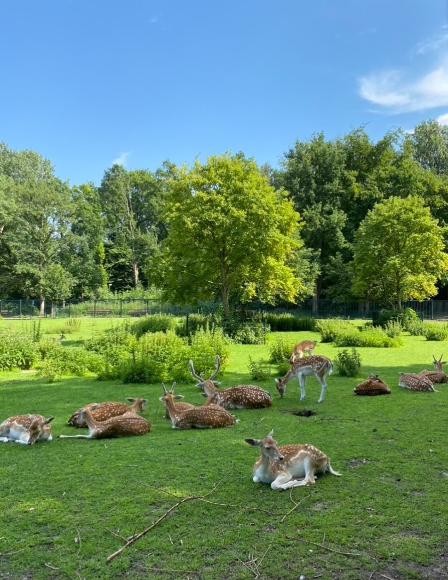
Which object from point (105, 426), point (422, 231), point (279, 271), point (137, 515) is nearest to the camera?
point (137, 515)

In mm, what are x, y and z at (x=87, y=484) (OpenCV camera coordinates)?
(-1359, 1943, 4547)

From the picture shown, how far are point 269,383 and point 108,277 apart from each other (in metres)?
56.6

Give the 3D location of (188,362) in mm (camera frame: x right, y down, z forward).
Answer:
(-848, 1722, 10867)

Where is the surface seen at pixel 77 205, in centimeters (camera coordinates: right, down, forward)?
(-1890, -1090, 5897)

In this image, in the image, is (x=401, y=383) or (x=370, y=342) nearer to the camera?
(x=401, y=383)

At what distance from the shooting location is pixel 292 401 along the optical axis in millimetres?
8547

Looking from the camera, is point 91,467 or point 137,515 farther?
point 91,467

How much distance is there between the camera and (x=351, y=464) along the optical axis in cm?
507

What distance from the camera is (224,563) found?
321 cm

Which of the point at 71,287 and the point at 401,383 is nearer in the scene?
the point at 401,383

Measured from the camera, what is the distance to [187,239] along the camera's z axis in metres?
21.5

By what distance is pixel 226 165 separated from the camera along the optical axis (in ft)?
72.6

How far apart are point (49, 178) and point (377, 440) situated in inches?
2597

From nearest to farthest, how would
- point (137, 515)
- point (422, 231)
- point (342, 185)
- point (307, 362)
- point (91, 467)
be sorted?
point (137, 515) → point (91, 467) → point (307, 362) → point (422, 231) → point (342, 185)

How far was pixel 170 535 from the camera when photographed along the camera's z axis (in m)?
3.58

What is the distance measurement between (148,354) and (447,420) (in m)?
7.07

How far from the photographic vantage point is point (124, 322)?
18719mm

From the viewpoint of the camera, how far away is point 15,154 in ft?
208

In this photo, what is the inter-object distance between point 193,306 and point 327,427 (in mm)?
18486

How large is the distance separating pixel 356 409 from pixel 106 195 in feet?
218

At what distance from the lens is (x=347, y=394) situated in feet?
29.8

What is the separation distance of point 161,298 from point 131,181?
50970mm
